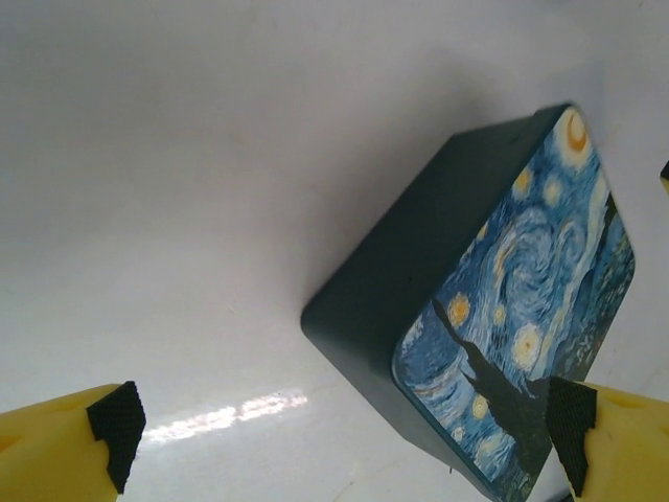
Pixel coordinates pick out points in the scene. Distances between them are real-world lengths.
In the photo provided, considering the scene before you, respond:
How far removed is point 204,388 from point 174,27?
160mm

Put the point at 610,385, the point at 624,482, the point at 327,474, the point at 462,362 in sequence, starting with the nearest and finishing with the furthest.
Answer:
the point at 624,482 → the point at 462,362 → the point at 327,474 → the point at 610,385

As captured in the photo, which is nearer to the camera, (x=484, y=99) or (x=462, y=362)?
(x=462, y=362)

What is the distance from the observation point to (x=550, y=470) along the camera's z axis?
0.355 metres

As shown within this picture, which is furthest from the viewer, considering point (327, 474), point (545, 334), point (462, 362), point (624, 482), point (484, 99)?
point (484, 99)

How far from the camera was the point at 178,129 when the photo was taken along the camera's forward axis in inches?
6.98

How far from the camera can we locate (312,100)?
21.2 cm

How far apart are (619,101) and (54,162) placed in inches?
18.28

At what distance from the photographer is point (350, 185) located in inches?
8.96

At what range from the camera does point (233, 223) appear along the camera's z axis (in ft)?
0.632

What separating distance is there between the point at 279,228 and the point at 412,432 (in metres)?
0.125

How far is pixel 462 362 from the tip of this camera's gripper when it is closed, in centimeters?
9.5

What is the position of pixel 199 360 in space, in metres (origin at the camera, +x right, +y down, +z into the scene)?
(-0.062, 0.051, 0.186)

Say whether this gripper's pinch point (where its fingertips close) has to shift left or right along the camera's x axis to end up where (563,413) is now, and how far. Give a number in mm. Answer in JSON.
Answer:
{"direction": "right", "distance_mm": 47}

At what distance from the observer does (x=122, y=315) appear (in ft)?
0.553

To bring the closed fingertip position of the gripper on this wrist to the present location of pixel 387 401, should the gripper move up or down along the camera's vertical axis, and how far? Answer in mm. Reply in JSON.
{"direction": "down", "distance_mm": 37}

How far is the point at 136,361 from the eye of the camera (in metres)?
0.172

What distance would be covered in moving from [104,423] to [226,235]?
117 millimetres

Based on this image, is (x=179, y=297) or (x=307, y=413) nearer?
(x=179, y=297)

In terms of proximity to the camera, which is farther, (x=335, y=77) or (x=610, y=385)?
(x=610, y=385)

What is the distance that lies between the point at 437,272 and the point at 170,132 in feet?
0.419

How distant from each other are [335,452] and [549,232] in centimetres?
16.4

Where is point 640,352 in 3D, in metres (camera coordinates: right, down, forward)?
(0.334, 0.114, 0.446)

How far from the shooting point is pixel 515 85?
0.305 m

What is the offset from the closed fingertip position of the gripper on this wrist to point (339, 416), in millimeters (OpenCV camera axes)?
(0, 60, 137)

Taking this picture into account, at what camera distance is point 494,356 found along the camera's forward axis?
0.184 m

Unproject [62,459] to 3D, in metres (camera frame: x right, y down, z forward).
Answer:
(-0.047, 0.036, 0.070)
